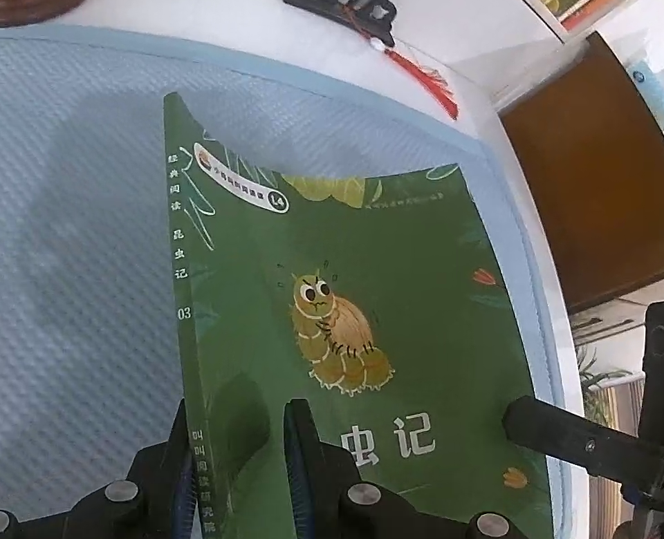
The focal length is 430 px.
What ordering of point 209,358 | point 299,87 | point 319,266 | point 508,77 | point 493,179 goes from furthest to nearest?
point 508,77 > point 493,179 > point 299,87 > point 319,266 > point 209,358

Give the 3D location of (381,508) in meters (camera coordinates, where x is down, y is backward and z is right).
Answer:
(0.044, -0.070, 0.011)

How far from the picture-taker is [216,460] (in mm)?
92

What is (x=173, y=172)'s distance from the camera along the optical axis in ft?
0.393

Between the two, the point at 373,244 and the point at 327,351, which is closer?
the point at 327,351

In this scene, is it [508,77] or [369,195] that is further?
[508,77]

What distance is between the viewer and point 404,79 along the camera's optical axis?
468mm

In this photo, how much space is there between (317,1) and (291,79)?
16.7 cm

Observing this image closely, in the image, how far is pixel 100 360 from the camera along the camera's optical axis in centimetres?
16.8

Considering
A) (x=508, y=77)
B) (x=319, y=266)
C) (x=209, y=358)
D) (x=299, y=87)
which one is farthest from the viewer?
(x=508, y=77)

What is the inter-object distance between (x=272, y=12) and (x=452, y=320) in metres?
0.362

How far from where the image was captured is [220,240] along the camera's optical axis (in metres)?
0.126

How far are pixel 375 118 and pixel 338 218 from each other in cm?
23.4

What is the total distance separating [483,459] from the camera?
15.7cm

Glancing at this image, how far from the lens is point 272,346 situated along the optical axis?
5.05 inches

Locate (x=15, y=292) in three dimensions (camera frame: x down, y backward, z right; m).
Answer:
(0.008, -0.154, -0.142)

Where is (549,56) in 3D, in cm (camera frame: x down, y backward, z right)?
(-34.3, -56.4, 37.0)

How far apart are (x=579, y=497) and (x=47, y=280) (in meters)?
0.564

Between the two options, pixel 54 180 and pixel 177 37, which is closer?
pixel 54 180

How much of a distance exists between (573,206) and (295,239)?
0.562 m

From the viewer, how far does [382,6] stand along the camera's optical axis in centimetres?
44.3

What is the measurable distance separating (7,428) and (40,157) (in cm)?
14.2

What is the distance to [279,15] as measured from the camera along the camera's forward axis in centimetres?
38.1
